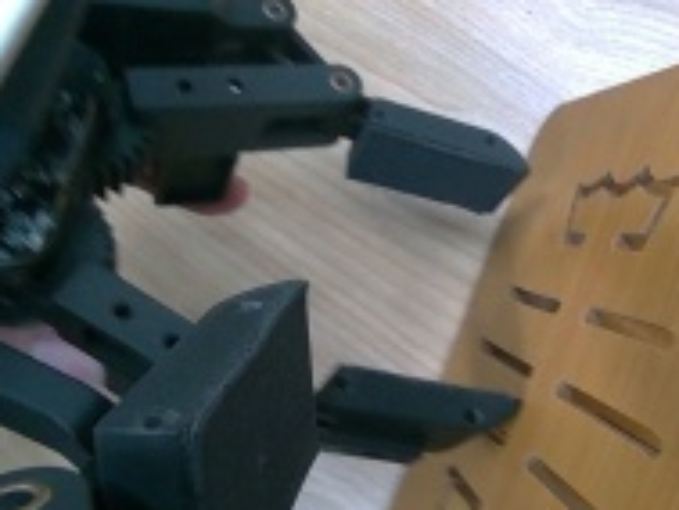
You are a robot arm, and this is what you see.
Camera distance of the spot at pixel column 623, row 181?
0.148 meters
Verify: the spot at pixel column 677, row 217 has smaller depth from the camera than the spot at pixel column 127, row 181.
yes
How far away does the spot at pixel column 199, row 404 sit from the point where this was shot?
0.071 meters
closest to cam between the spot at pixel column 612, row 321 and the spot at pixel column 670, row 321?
the spot at pixel column 670, row 321
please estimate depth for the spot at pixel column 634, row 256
0.127 meters
